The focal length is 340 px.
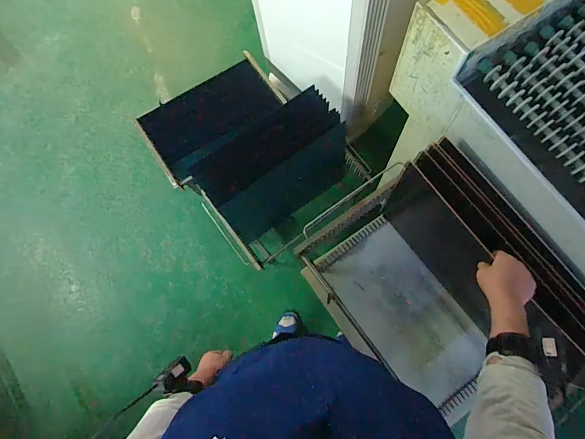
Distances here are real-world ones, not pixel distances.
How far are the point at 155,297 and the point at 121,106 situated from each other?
1.054 m

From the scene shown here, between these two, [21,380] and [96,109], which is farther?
[96,109]

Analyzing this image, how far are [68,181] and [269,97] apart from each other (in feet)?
3.614

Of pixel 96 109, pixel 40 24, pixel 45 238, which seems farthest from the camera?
pixel 40 24

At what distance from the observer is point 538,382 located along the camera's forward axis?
16.97 inches

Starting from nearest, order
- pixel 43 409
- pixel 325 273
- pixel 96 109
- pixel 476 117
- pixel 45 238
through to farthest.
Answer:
pixel 476 117
pixel 325 273
pixel 43 409
pixel 45 238
pixel 96 109

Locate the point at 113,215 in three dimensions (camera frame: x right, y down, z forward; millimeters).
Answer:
(-851, -17, 1714)

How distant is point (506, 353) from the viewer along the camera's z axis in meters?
0.465

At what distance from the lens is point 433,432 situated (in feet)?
1.444

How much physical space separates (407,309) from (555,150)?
1.943 ft

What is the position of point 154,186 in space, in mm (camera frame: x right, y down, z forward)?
(-674, -162, 1741)

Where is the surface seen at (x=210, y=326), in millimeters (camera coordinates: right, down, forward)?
(-357, 479, 1543)

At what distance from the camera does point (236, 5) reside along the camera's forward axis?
6.395 feet

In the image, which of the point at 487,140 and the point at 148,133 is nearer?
the point at 487,140

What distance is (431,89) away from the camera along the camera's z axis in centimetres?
71.1

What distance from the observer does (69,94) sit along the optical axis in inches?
76.72

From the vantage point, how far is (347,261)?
3.377 ft

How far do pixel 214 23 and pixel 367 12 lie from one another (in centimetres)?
129.5

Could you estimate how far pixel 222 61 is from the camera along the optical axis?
6.017 ft

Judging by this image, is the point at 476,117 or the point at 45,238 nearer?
the point at 476,117

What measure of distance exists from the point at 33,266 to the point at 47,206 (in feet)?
0.936

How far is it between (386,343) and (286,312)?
1.988 ft

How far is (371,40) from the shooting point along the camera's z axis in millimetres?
1068
